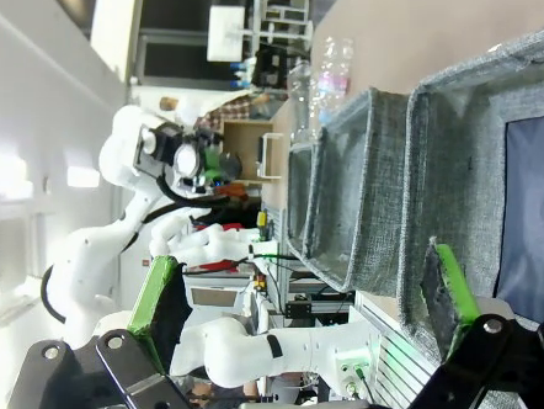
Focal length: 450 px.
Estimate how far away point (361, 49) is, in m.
0.802
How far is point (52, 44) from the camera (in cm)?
336.5
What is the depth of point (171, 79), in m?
5.987
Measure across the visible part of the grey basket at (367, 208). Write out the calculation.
Physical size ≈ 21.4 cm
Edges: (347, 289), (365, 92)
Apparent size = sqrt((365 - 347)^2 + (289 - 92)^2) = 198 px
